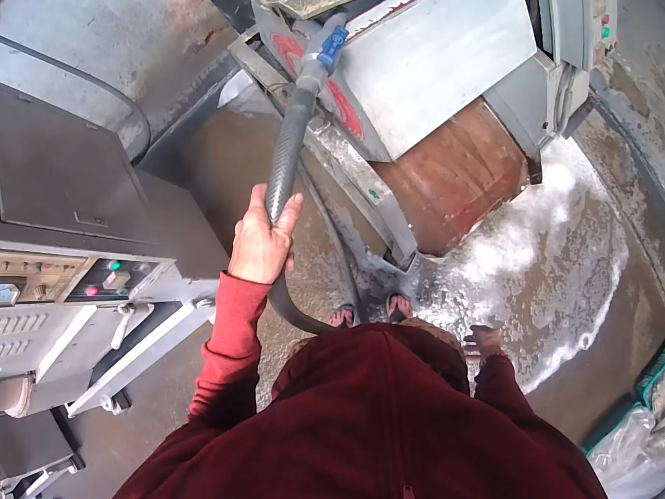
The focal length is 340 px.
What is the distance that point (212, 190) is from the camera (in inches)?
56.47

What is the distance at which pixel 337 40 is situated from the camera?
14.83 inches

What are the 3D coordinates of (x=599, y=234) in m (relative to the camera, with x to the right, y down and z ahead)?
(1.194, -0.085, 1.187)

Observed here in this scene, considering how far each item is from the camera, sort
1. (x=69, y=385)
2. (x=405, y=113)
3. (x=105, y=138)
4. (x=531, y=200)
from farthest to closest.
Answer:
(x=531, y=200) > (x=69, y=385) > (x=105, y=138) > (x=405, y=113)

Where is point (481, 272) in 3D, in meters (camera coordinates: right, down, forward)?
(0.594, 0.085, 1.269)

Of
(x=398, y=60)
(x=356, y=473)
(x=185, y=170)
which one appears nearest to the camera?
(x=356, y=473)

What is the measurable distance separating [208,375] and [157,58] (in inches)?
65.96

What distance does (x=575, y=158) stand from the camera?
123.7cm

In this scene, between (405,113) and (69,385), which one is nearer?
(405,113)

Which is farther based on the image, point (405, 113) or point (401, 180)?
point (401, 180)

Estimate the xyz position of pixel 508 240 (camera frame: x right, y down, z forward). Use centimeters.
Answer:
(71.9, -4.5, 127.2)

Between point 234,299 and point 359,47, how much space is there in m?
0.430

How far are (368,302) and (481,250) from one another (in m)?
0.507

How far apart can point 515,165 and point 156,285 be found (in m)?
1.239

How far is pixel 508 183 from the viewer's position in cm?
109.3

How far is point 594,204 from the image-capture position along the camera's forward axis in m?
1.191

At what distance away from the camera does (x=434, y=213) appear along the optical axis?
3.539 ft

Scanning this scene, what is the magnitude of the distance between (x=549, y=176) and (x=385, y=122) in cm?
112.9

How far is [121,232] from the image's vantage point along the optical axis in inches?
25.24

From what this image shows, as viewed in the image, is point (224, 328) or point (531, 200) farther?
point (531, 200)

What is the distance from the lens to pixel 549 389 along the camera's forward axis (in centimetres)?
119.7

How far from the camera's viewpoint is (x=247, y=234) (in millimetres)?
340

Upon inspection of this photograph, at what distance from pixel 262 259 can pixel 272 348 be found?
1204 mm
